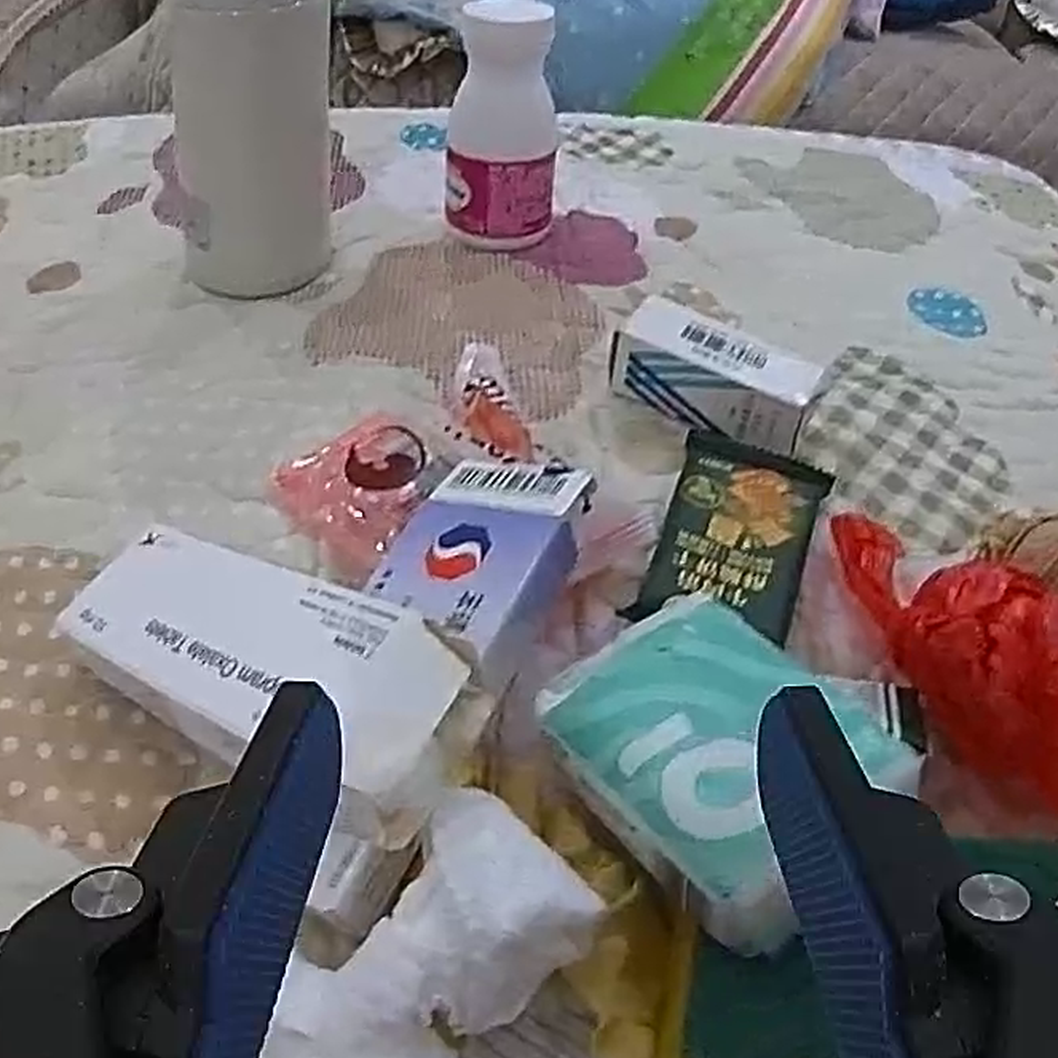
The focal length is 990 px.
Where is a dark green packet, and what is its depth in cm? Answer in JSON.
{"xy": [741, 516], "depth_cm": 30.1}
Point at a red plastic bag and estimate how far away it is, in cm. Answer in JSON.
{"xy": [1034, 688], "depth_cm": 22.0}
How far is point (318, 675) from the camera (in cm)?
20.3
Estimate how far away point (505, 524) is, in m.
0.245
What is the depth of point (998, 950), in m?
0.069
